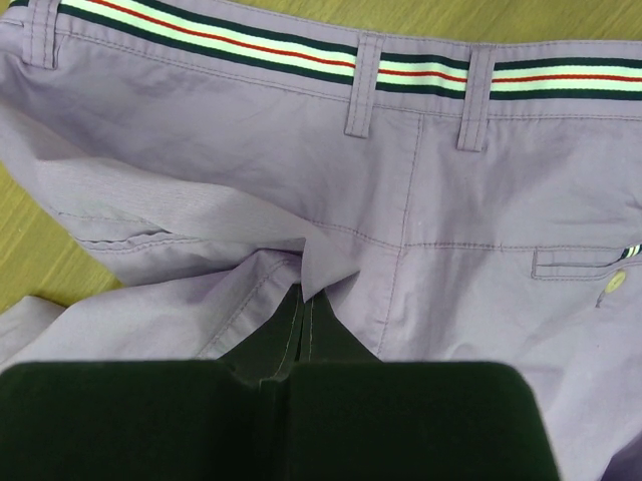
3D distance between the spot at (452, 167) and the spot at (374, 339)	0.107 meters
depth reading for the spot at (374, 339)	0.233 meters
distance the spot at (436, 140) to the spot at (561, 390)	0.173 meters
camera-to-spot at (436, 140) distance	0.209 meters
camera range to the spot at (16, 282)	0.236 meters
